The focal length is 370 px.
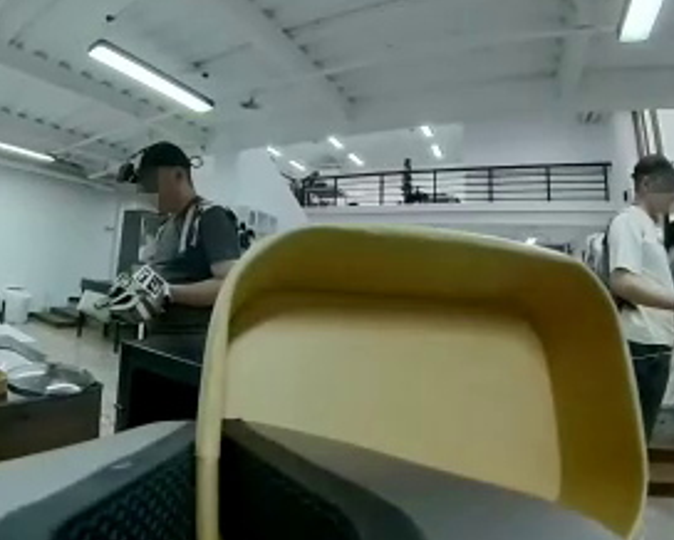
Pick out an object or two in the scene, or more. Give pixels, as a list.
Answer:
- shallow yellow plastic container (424, 377)

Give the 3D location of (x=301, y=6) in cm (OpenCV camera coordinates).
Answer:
(-14.6, -174.0, 217.1)

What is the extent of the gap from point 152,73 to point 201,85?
0.924 m

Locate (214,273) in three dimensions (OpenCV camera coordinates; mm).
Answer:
(-419, 17, 1253)

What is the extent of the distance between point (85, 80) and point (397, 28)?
112.64 inches

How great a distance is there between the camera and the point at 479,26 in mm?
2383

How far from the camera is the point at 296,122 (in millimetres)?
3995

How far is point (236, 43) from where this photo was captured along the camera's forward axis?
254.0 cm

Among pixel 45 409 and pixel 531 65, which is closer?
pixel 45 409

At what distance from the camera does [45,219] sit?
4.859 m

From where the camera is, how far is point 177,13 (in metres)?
2.097

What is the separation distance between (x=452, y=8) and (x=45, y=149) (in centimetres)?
512.2

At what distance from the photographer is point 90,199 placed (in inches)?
211.96

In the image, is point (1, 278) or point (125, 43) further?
point (1, 278)

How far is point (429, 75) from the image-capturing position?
3.099 metres

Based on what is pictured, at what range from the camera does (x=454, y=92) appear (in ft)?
11.118

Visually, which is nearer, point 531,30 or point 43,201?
point 531,30

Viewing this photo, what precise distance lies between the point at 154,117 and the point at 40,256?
343.0 centimetres
